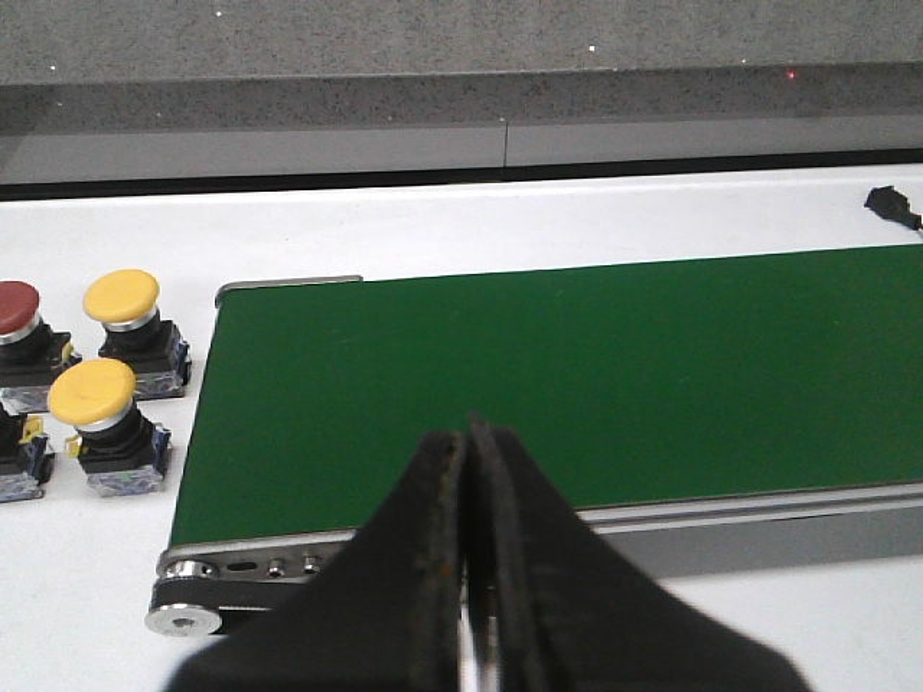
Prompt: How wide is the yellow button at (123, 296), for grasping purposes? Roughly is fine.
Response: Approx. 4 centimetres

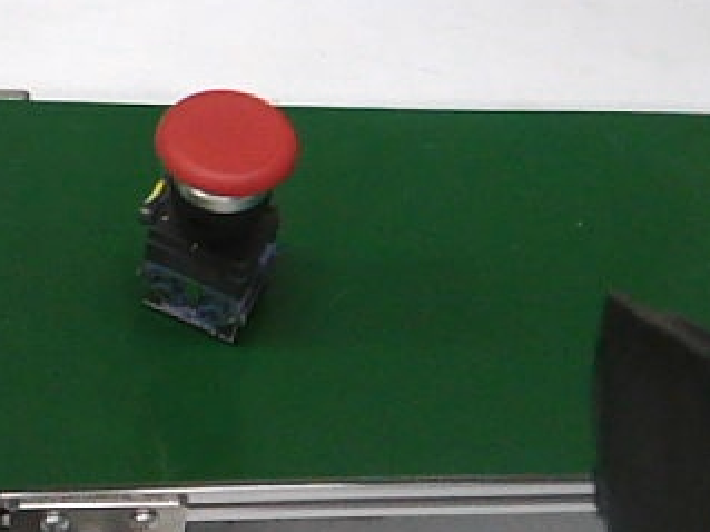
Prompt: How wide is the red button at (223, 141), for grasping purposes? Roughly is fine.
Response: Approx. 4 centimetres

